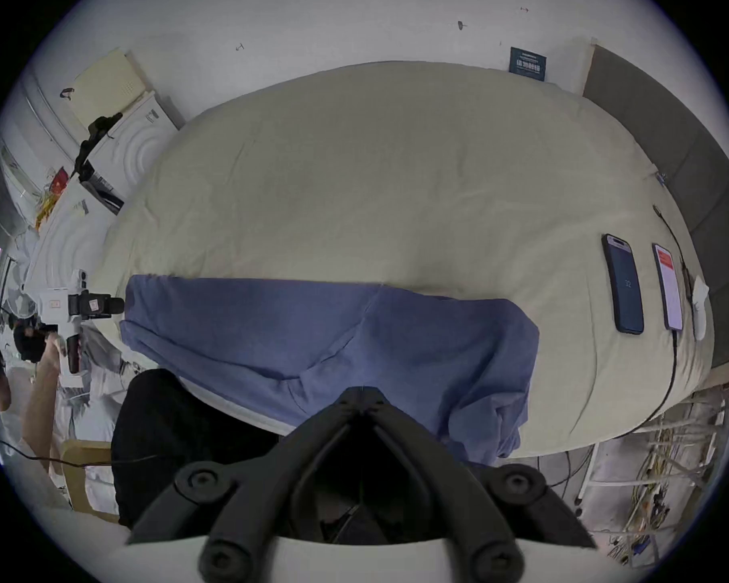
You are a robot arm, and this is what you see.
Of the pair the spot at (176, 264) and the spot at (452, 231), the one farther out is the spot at (176, 264).
Relative to the camera, the spot at (499, 250) sits at a depth of 24 cm.
From the lens, the spot at (312, 378) is about 20 cm away.
The estimated distance from the spot at (452, 231) to the spot at (499, 250) is 6 cm.
